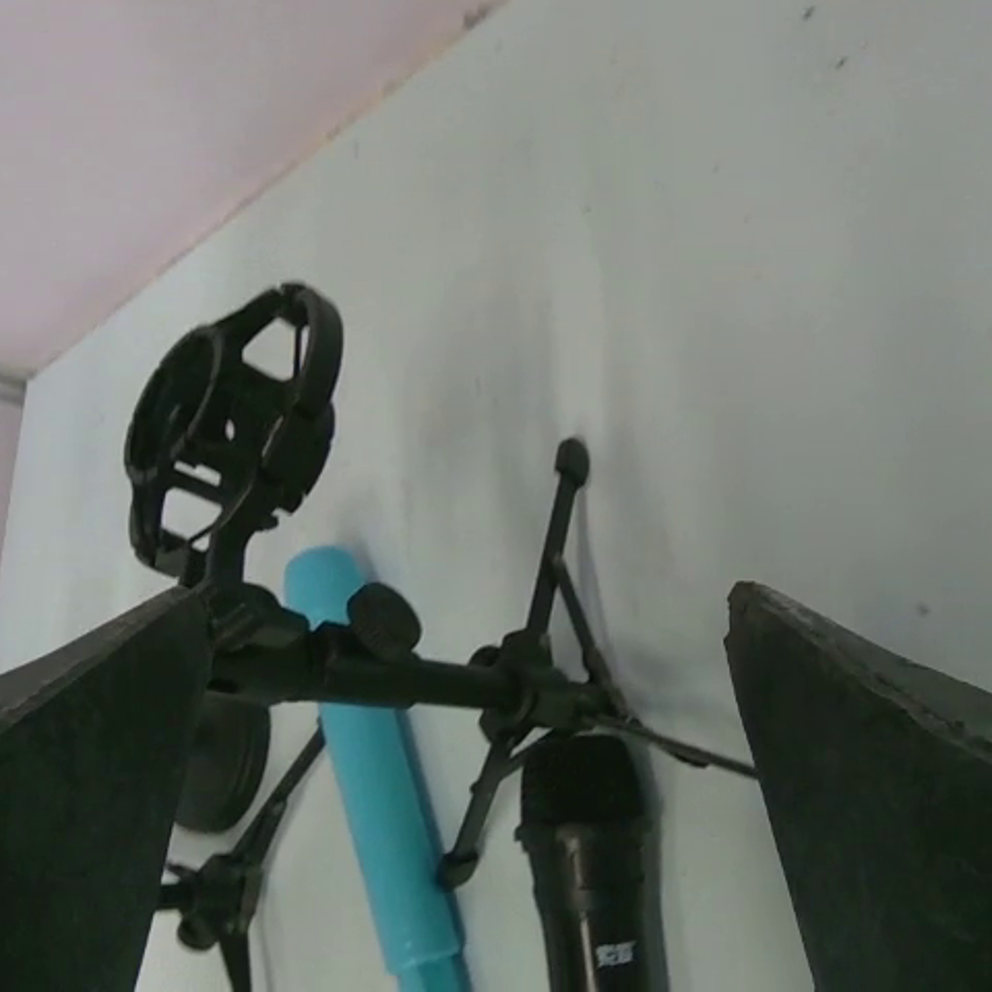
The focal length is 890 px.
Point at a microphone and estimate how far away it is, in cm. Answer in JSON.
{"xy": [587, 825], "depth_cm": 30.4}
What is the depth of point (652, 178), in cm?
40.5
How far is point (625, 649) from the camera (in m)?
0.358
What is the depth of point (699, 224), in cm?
38.0
